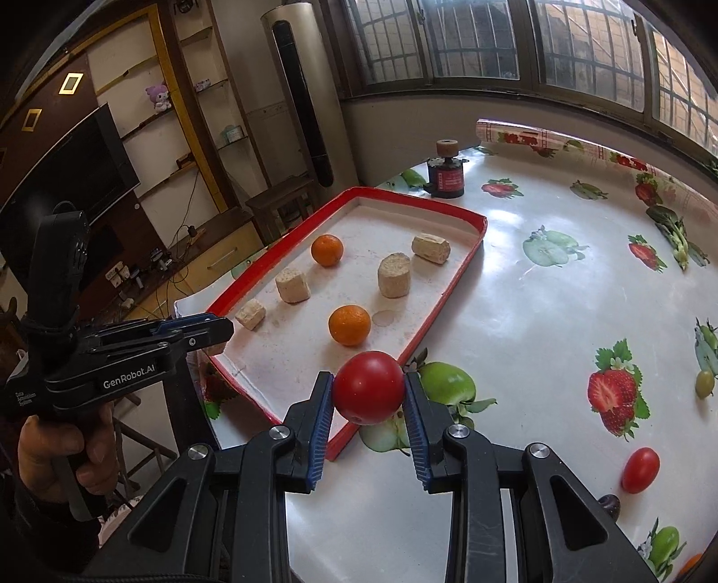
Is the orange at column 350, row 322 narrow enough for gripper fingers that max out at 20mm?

no

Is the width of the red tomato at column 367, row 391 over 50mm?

no

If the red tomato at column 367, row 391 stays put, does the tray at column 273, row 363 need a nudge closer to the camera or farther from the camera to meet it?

closer

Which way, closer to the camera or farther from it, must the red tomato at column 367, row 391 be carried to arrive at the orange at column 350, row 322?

farther

